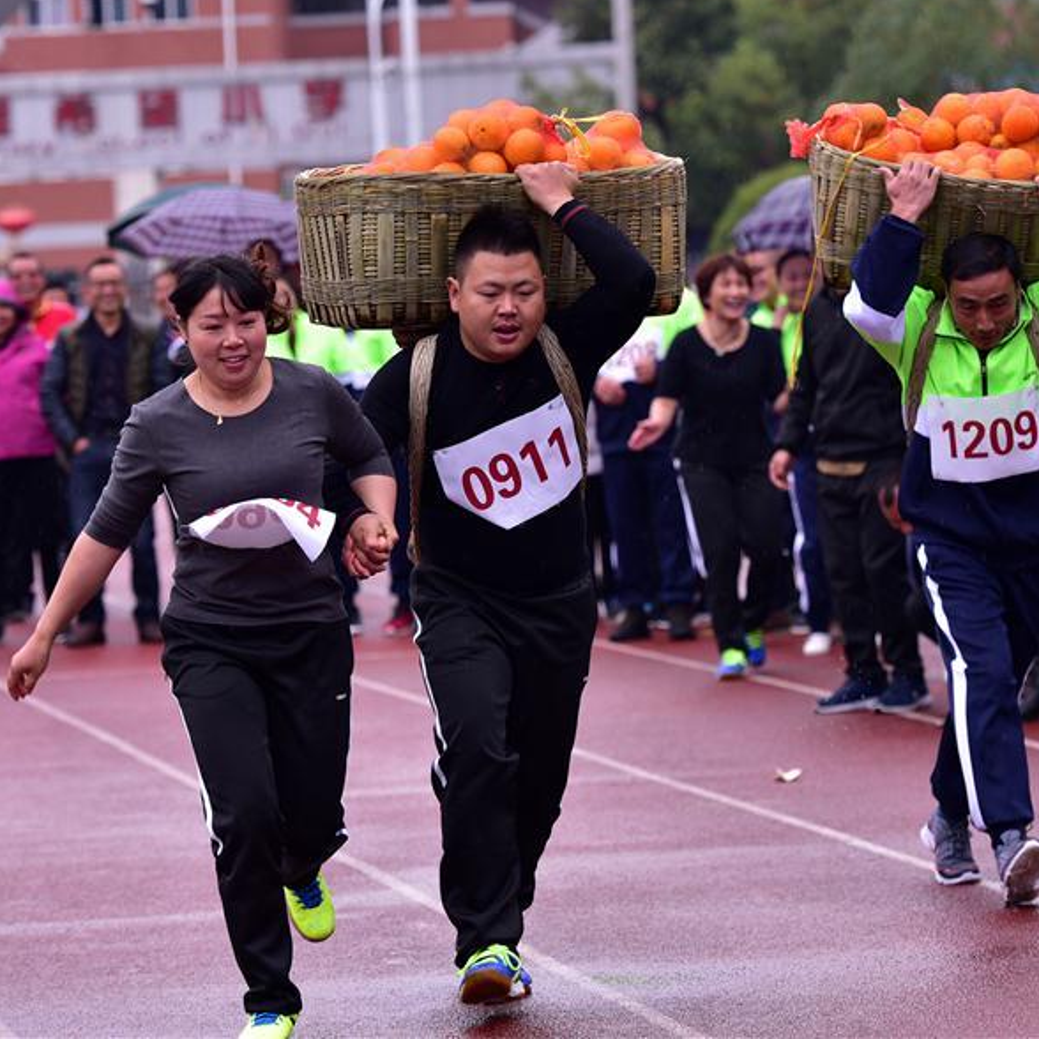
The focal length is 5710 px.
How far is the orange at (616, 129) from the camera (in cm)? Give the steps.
Edge pixels: (589, 130), (642, 130)
Actual size ≈ 14.1 cm
Size in pixels = 642 - 589 = 53 px
Depth = focal length * actual size / size in pixels = 5710 * 14.1 / 53 = 1519.1 cm
